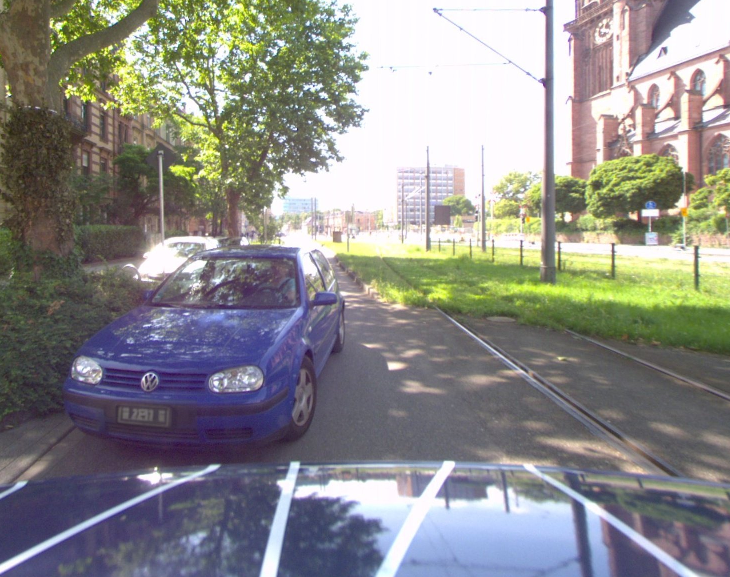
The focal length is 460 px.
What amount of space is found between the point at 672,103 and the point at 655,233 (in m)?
29.3

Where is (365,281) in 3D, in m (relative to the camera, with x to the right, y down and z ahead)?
(-0.11, -0.24, 13.44)

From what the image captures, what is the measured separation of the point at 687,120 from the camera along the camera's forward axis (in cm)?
5134

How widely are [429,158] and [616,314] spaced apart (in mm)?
24769

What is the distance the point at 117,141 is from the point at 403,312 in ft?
115

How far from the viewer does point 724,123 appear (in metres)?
49.0

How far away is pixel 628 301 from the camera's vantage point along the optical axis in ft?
35.1

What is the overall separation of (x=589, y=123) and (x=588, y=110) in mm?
1964

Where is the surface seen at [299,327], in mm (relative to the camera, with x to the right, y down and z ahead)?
(-578, 317, 3810)

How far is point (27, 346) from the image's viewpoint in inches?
167

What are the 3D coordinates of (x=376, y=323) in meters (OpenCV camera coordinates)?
(0.12, 0.61, 8.53)

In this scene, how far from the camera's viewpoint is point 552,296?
10.6 m

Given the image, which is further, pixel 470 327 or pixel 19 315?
pixel 470 327

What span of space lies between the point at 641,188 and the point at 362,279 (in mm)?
36611

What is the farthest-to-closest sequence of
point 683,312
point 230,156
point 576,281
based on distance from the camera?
point 230,156 → point 576,281 → point 683,312

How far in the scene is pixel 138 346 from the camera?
11.0 ft

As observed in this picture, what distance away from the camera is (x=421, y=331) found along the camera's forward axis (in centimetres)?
787

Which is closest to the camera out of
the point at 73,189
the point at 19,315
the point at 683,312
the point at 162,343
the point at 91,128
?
the point at 162,343

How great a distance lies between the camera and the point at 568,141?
2835 inches

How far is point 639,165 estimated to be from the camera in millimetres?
43340

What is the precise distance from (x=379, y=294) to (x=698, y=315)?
568 cm

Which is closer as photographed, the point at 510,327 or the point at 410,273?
the point at 510,327

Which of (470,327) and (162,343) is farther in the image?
(470,327)
